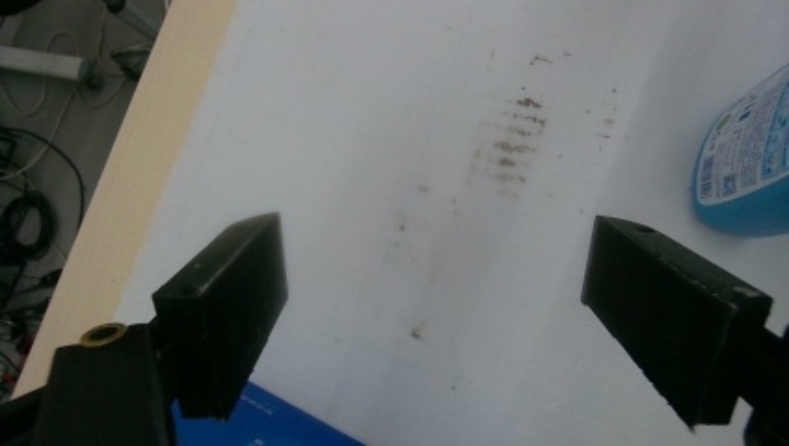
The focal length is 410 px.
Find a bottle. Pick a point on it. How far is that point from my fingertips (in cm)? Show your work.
Where the fingertips would meet: at (429, 250), depth ≈ 11.4 cm
Bottle: at (745, 157), depth ≈ 20.2 cm
Ahead = object depth - fingertip depth = 20.2 - 11.4 = 8.8 cm
Right of the fingertips ≈ 16.7 cm
Down from the fingertips ≈ -4.1 cm
Total distance = √(ahead² + right² + down²) = √(8.8² + 16.7² + (-4.1)²) = 19.3 cm
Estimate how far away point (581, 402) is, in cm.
25.2
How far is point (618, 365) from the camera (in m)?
0.25
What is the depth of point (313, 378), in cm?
29.3
